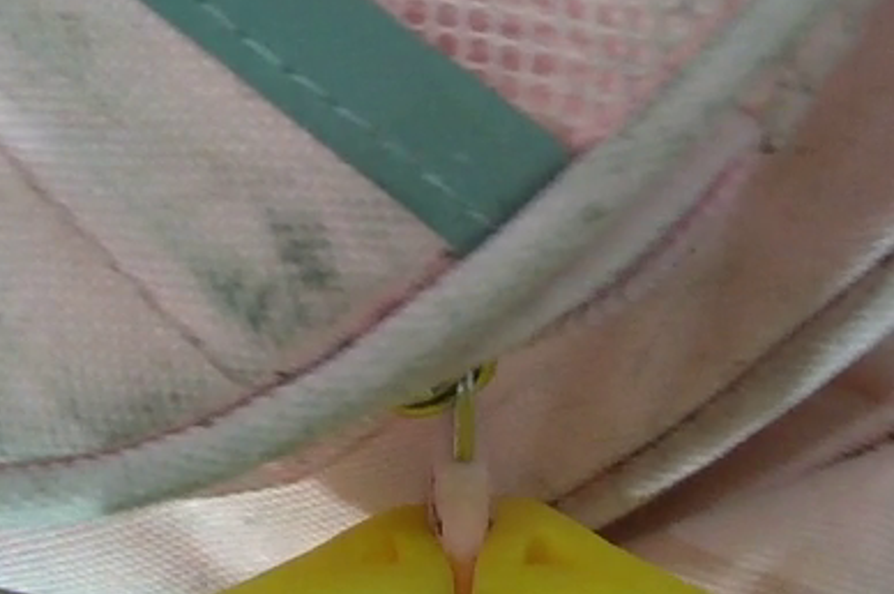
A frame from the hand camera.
Q: Identify whether the bag at pixel x=26, y=249 is left or right of the gripper in the image.
A: Left.
Q: Report the bag at pixel x=26, y=249's offset above or below the gripper's aim line in the gripper frame.
A: Up by 3.6 cm.
